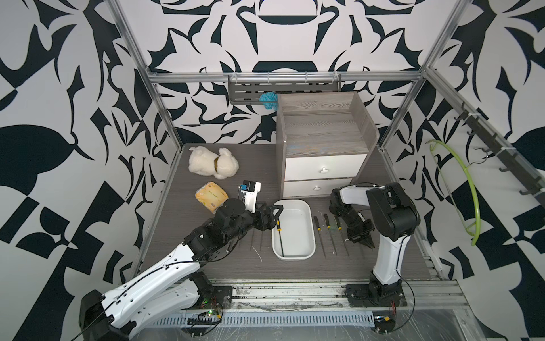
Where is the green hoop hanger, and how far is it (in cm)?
(434, 142), 85.5 cm
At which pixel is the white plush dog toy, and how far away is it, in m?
(202, 161), 0.999 m
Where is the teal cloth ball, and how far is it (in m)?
(270, 99), 0.921 m
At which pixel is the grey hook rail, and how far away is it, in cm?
(501, 146), 60.4 cm
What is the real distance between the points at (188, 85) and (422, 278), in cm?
124.6
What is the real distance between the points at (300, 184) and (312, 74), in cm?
47.8
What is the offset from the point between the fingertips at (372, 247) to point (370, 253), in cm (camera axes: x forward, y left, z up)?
2.3, 0.0, -3.3
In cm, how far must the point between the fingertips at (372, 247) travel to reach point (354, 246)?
7.0
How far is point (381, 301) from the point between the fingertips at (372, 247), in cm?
19.1
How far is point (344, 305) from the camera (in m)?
0.737
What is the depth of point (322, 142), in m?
0.805
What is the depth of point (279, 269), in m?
0.817
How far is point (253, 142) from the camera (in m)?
1.256
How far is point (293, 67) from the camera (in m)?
0.940
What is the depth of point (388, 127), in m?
1.183
